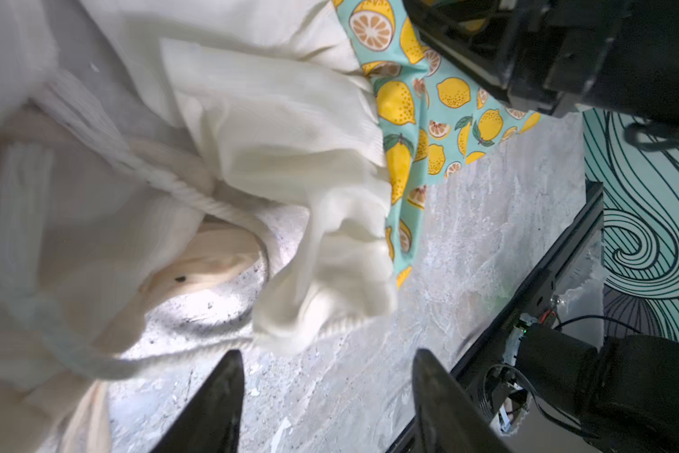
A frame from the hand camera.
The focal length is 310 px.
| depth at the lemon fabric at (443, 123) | 0.181 metres. |
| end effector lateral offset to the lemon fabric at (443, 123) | 0.068 metres right. |
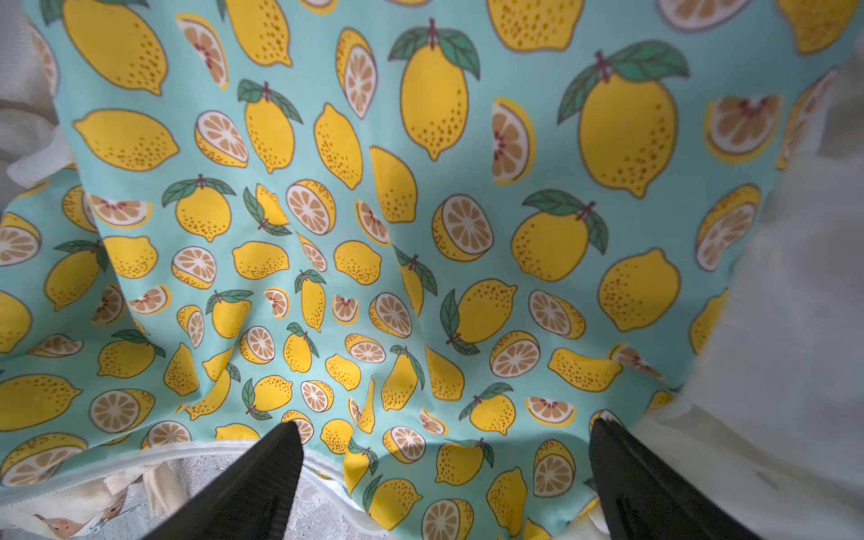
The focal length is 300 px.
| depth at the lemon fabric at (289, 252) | 0.139 metres. |
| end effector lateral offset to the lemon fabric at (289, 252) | 0.067 metres left. |
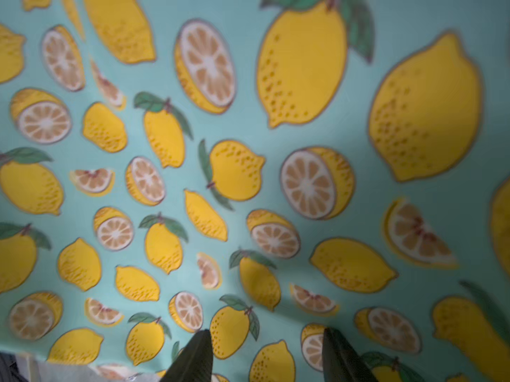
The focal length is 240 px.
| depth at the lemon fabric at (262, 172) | 0.081 metres. |
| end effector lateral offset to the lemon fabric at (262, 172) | 0.001 metres right. |
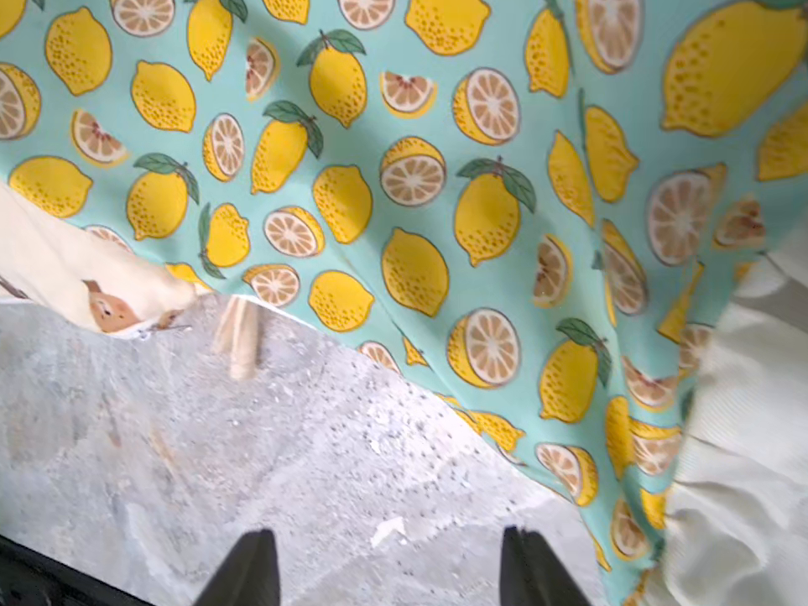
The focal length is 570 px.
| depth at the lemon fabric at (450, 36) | 0.162 metres. |
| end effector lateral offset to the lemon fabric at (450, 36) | 0.023 metres right. |
